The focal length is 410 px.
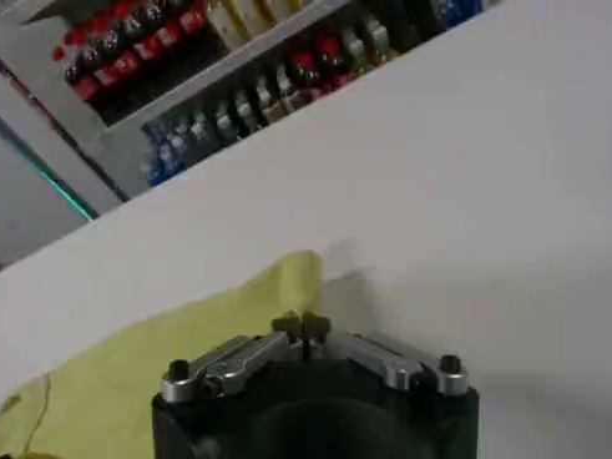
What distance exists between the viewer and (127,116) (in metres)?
1.18

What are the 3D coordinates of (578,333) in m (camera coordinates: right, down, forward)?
(0.120, 0.046, 0.183)

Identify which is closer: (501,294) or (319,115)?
(501,294)

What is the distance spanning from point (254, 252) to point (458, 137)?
18.2 cm

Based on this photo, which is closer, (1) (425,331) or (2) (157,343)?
(1) (425,331)

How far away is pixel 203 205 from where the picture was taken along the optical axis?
1.454 ft

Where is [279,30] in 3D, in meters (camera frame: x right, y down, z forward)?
(-0.069, -0.517, 1.080)

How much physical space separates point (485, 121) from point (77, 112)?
1282 mm

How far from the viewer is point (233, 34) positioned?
110.3 centimetres

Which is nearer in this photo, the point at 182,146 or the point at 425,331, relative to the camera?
the point at 425,331

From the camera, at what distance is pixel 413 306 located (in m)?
0.23

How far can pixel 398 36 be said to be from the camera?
1.16m

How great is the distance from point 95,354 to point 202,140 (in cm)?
98.7

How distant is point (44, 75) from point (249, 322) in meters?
1.27

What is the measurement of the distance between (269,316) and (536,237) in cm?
16.7

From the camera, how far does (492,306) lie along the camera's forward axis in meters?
0.21

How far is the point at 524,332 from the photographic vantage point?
19.4 centimetres

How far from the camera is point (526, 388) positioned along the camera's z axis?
177mm

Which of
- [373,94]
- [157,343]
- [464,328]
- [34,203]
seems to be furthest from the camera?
[34,203]

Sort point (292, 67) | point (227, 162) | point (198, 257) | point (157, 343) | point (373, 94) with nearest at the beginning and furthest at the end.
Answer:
1. point (157, 343)
2. point (198, 257)
3. point (373, 94)
4. point (227, 162)
5. point (292, 67)

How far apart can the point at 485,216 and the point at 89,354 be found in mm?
330

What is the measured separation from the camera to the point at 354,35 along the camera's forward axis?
121.1cm

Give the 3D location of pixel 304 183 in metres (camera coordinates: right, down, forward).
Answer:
(-0.002, -0.041, 0.375)
